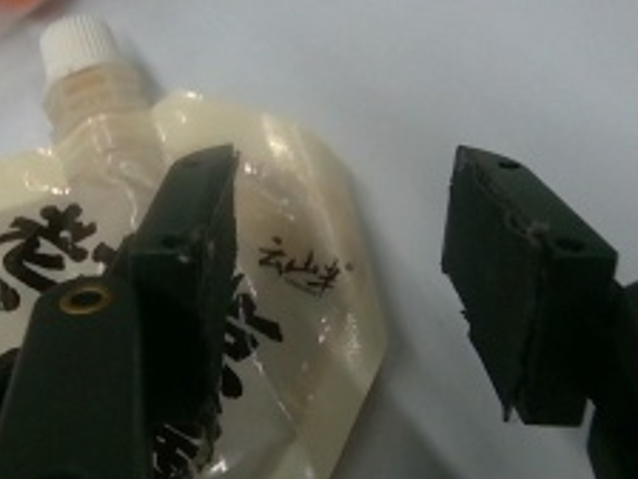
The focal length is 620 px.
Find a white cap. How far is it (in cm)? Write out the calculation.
Location: (78, 47)
Endpoints: (42, 58), (109, 32)
Apparent size = sqrt((109 - 42)**2 + (58 - 32)**2) = 72 px
Actual size ~ 1.6 cm
Depth = focal length * actual size / apparent size = 620 * 1.6 / 72 = 13.8 cm
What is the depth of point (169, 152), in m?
0.128
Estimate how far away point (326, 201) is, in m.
0.115
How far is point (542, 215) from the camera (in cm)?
7.5
